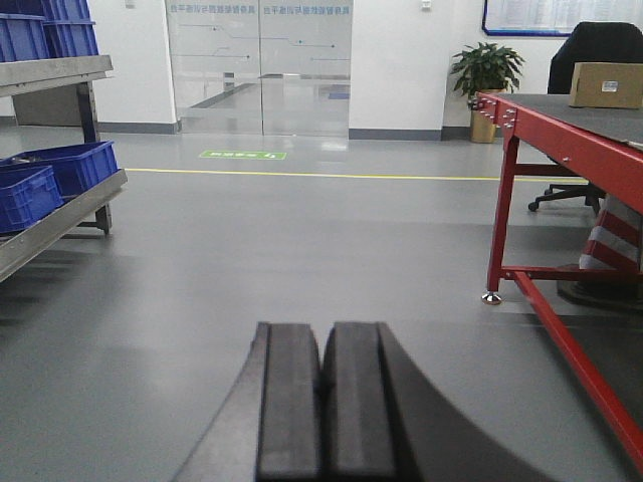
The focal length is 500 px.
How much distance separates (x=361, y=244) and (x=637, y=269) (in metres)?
1.18

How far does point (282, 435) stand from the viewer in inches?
3.20

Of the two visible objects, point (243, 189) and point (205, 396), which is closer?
point (205, 396)

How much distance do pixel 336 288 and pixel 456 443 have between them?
2.02 metres

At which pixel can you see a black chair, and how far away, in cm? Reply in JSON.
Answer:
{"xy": [604, 45], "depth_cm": 275.6}

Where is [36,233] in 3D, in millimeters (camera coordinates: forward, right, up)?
(1725, -991, -29)

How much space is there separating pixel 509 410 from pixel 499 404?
0.03 meters

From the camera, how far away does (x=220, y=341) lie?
1.73 metres

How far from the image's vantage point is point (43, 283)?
213.3cm

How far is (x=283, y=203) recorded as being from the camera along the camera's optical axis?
3121 mm

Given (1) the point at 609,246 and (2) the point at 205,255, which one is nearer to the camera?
(1) the point at 609,246

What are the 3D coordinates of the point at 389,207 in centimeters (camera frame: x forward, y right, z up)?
(304.7, 41.4, 11.0)

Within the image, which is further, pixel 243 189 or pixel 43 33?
pixel 243 189

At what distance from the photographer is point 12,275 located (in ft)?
7.26

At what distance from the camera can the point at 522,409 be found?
1.42 m

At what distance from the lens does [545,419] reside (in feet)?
4.51

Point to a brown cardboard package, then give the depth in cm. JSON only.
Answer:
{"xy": [606, 85], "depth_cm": 168.7}

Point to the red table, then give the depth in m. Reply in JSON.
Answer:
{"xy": [564, 136], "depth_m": 1.324}

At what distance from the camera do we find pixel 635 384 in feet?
4.84

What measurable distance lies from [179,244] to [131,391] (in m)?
1.10
